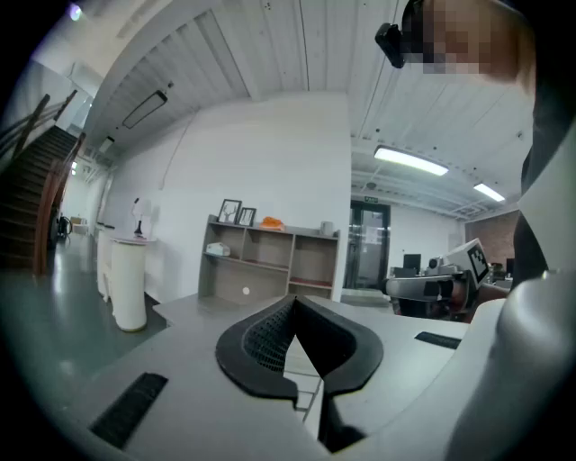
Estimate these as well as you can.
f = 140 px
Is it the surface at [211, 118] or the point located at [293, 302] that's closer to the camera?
the point located at [293, 302]
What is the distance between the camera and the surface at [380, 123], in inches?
51.2 in
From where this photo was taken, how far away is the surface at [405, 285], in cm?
13.7 cm
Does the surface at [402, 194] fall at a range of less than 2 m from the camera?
no
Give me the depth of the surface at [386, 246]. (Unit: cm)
296.3 cm
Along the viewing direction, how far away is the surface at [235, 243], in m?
0.956 m
